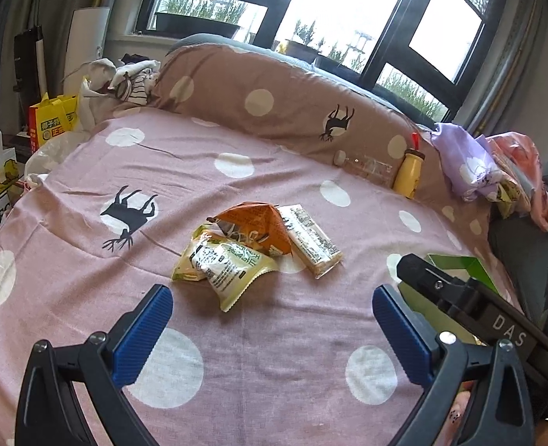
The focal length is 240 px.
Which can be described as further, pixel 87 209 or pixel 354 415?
pixel 87 209

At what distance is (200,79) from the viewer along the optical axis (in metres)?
0.47

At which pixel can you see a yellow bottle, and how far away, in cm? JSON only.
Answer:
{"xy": [408, 176], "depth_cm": 58.8}

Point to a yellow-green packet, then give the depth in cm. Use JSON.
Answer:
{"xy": [222, 266], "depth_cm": 21.1}

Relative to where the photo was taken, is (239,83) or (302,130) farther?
(302,130)

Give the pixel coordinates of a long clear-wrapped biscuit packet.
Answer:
[312,238]

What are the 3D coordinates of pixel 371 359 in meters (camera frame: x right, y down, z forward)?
(0.105, 0.148, 0.214)

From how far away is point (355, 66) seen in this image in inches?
41.74

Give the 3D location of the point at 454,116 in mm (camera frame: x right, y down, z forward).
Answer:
(1185, -696, 1136)

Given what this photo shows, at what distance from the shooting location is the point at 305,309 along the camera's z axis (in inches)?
9.55

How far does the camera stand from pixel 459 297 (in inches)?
3.08

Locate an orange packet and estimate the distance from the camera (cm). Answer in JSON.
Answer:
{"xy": [261, 223], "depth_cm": 25.0}

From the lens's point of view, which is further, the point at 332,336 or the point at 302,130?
the point at 302,130

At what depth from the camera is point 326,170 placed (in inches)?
19.58

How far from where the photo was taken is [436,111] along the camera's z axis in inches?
46.53

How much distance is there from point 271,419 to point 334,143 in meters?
0.58

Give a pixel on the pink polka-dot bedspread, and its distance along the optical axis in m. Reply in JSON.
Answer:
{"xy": [236, 354], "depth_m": 0.182}

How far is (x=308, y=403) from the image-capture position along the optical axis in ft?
0.54

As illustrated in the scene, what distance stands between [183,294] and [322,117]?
519 mm

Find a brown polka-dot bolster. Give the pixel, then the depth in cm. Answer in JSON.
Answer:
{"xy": [275, 95], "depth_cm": 51.9}

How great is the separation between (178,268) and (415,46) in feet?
4.87

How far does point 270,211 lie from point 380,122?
50.3 centimetres

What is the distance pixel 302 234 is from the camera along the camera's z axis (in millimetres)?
304
